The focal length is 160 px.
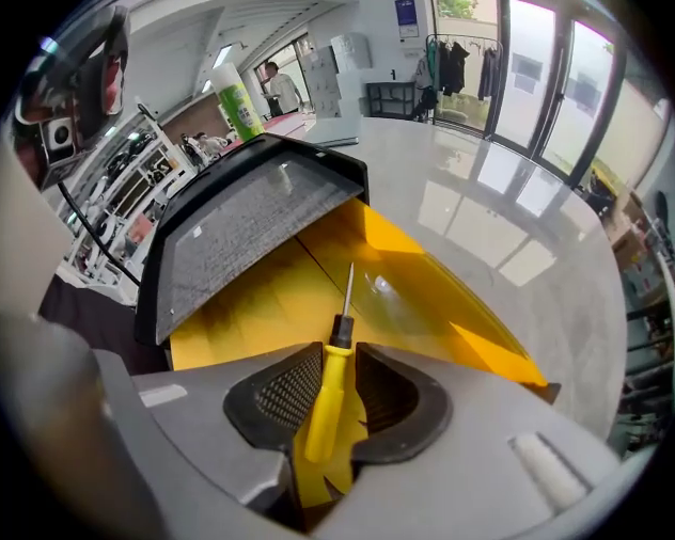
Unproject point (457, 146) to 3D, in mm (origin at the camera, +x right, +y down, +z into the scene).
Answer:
(228, -232, 214)

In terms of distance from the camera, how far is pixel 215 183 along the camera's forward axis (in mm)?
150

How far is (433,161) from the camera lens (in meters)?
0.199

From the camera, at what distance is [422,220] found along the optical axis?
15.0 centimetres

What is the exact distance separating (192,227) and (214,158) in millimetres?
4256

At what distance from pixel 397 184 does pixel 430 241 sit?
9.9cm

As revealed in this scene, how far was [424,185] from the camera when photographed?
17.5 centimetres

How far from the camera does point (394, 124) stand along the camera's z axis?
12.21 inches

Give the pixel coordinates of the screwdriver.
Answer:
(327, 391)

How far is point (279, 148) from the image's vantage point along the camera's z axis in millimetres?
161

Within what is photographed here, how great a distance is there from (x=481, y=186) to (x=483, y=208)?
5.1 centimetres

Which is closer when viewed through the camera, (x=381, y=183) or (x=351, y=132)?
(x=381, y=183)

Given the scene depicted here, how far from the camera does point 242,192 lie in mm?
143

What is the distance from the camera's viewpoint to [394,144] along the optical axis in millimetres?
246

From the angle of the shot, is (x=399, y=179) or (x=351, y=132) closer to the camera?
(x=399, y=179)

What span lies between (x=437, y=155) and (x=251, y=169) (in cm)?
28.2

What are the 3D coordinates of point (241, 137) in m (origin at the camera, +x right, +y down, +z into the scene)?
(-0.208, -0.286, 0.257)

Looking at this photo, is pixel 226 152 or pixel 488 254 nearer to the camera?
pixel 488 254
